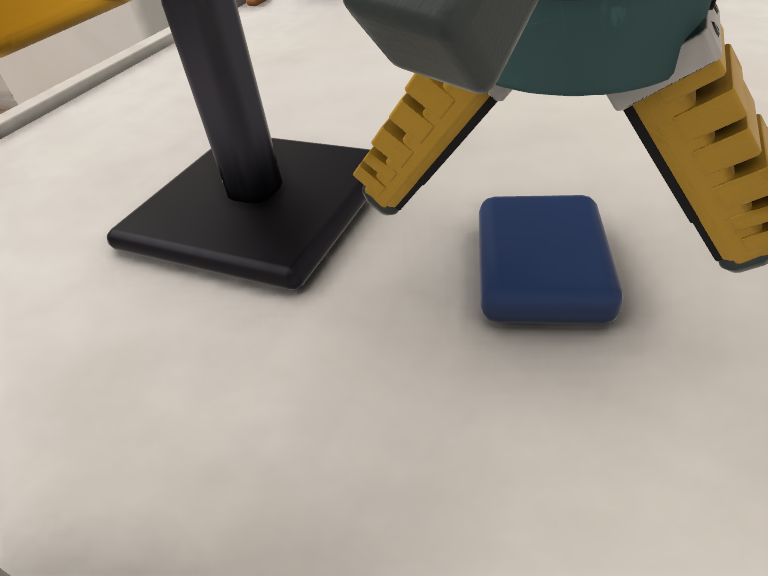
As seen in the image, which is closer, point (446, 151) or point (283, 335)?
point (446, 151)

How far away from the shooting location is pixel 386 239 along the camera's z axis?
0.985 ft

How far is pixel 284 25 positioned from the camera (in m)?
0.609

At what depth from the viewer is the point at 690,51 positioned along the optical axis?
140mm

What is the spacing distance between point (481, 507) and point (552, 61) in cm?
14.1

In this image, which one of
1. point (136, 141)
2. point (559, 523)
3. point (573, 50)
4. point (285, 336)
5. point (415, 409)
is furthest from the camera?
point (136, 141)

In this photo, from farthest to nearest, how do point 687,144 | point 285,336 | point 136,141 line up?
point 136,141 → point 285,336 → point 687,144

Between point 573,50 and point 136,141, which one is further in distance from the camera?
point 136,141

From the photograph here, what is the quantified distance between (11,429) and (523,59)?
0.799 feet

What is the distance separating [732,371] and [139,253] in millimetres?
294

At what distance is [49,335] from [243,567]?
166 millimetres

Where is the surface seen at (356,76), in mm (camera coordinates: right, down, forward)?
(-24, -187, 478)

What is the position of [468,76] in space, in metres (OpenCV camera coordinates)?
(0.015, -0.036, 0.093)

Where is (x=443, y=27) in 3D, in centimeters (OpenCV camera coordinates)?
(0.9, -3.9, 8.1)

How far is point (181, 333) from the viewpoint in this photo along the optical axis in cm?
26.1

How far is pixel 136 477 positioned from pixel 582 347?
0.186 metres

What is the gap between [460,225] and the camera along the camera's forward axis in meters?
0.303

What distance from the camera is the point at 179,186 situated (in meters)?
0.338

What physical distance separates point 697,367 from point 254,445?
179 mm

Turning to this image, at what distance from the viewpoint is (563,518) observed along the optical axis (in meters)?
0.179

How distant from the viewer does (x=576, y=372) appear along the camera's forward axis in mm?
222

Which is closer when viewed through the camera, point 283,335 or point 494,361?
point 494,361

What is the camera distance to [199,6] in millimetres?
244
